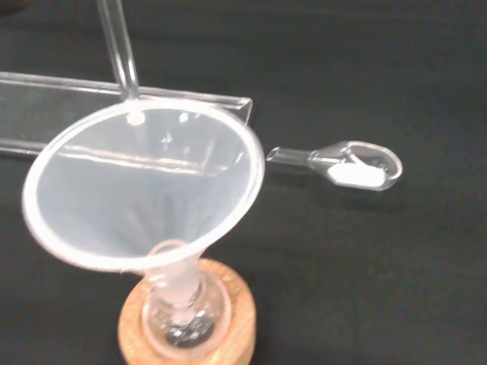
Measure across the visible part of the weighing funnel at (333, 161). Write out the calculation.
Actual size ≈ 10.8 cm
Endpoints: (271, 152), (402, 171)
Size in pixels = √((402 − 271)² + (171 − 152)²) = 132 px
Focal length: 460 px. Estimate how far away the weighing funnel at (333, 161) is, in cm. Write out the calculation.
Distance from the camera = focal length × actual size / size in pixels = 460 × 10.8 / 132 = 37.6 cm
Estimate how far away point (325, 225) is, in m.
0.355
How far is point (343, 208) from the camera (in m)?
0.366
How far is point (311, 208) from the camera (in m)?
0.366
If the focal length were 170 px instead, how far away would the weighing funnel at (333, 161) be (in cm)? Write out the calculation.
Distance from the camera = focal length × actual size / size in pixels = 170 × 10.8 / 132 = 13.9 cm
